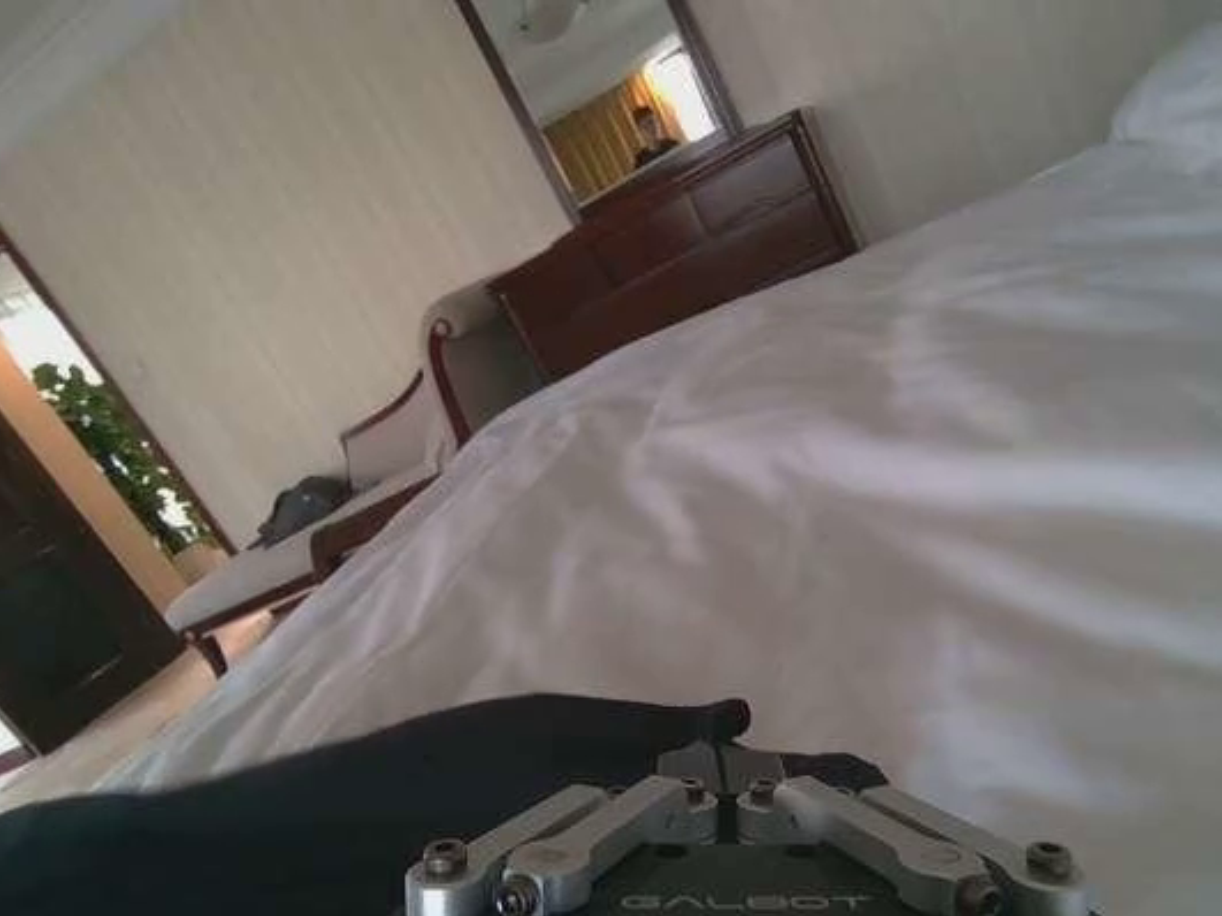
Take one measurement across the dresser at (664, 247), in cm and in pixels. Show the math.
Physical span ~ 113.9 cm
Edges: (509, 314), (827, 179)
Apparent span = sqrt((827 - 509)**2 + (314 - 179)**2) = 345 px
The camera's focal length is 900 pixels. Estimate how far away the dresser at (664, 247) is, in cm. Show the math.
Distance = focal length * physical span / apparent span = 900 * 113.9 / 345 = 297.1 cm
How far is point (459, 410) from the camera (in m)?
3.01
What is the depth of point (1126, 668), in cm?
29.3
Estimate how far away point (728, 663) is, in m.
0.42
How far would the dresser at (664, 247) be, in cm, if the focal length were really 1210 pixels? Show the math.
Distance = focal length * physical span / apparent span = 1210 * 113.9 / 345 = 399.5 cm
